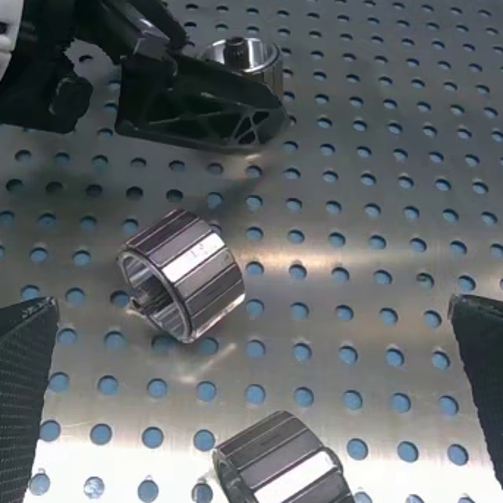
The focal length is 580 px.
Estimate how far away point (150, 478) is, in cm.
18.3
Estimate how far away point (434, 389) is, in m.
0.207
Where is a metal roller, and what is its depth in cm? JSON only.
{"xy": [182, 272], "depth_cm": 18.1}
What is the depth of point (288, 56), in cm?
30.6
